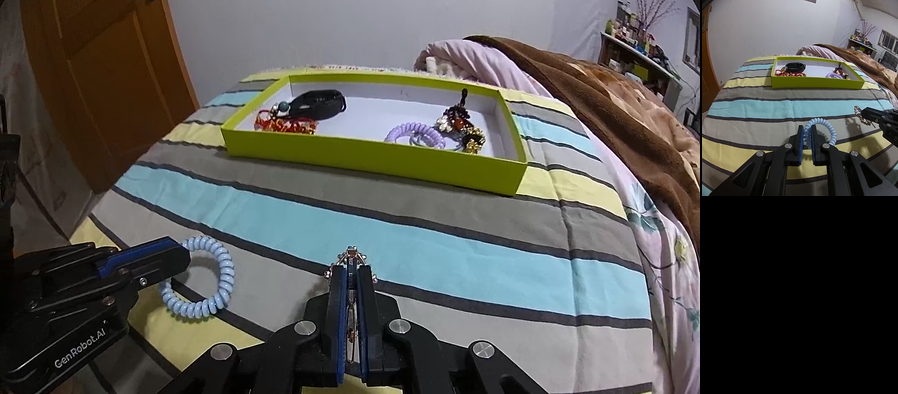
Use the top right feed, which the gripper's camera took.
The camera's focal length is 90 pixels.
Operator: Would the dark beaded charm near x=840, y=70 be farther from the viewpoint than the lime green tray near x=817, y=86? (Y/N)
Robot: Y
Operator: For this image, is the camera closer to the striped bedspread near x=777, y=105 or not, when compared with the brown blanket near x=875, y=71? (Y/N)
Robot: Y
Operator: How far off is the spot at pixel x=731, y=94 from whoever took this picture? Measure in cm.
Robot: It's roughly 19.3 centimetres from the lens.
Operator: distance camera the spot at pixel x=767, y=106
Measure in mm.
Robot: Roughly 177 millimetres from the viewpoint.
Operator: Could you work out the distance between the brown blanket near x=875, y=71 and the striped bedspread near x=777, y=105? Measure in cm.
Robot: About 79.5 centimetres.
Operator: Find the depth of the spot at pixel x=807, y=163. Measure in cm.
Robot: Maybe 10.6 centimetres.
